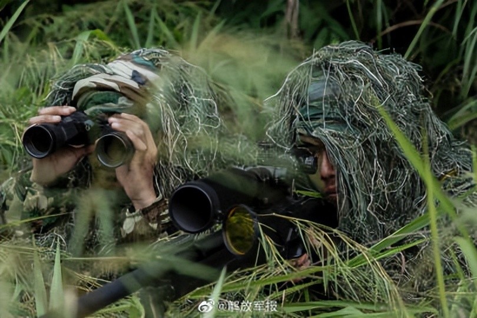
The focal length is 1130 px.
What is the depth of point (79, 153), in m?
1.870
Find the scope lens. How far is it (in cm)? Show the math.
Location: (239, 230)
Edge pixels: (239, 205), (239, 255)
Apparent size = 255 - 205 = 50 px
Actual size ≈ 7.2 cm
Distance from the camera = focal length * actual size / apparent size = 1130 * 7.2 / 50 = 162.7 cm
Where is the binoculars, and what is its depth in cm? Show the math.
Location: (79, 137)
Edge pixels: (24, 132), (133, 146)
Apparent size = sqrt((133 - 24)^2 + (146 - 132)^2) = 110 px
Actual size ≈ 17.4 cm
Distance from the camera = focal length * actual size / apparent size = 1130 * 17.4 / 110 = 178.7 cm
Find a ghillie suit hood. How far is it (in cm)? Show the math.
Location: (368, 140)
Edge pixels: (315, 52), (450, 265)
Apparent size = sqrt((450 - 315)^2 + (265 - 52)^2) = 252 px
Actual size ≈ 41.0 cm
Distance from the camera = focal length * actual size / apparent size = 1130 * 41.0 / 252 = 183.8 cm
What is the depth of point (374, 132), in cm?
180.7
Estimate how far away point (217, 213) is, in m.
1.585
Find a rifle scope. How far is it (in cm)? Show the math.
Location: (225, 196)
Edge pixels: (169, 212), (283, 177)
Apparent size = sqrt((283 - 169)^2 + (212 - 177)^2) = 119 px
Actual size ≈ 17.1 cm
Distance from the camera = focal length * actual size / apparent size = 1130 * 17.1 / 119 = 162.4 cm
